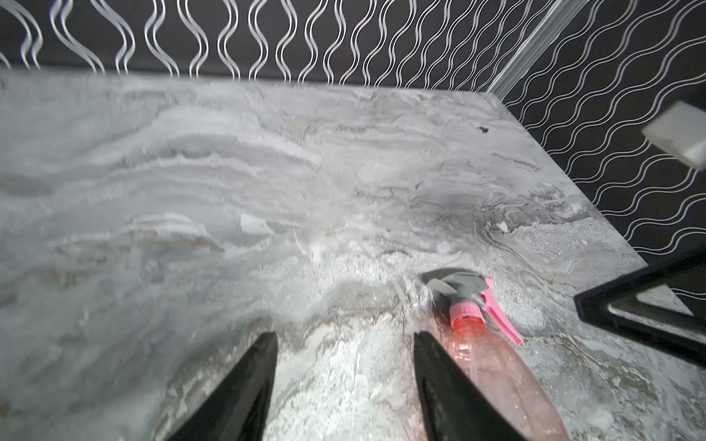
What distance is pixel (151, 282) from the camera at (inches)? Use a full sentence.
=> Pixel (151, 282) sits 7.8 in from the camera.
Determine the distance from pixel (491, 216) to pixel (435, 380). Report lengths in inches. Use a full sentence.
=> The actual distance between pixel (491, 216) and pixel (435, 380) is close to 14.2 in.
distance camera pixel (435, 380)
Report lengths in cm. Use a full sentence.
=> Pixel (435, 380) lies at roughly 7.6 cm from the camera.
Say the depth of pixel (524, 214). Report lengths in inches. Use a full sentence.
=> The distance from the camera to pixel (524, 214) is 16.1 in.
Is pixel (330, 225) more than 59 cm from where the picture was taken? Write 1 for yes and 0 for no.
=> 0
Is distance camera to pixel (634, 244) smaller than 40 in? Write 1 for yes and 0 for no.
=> 1
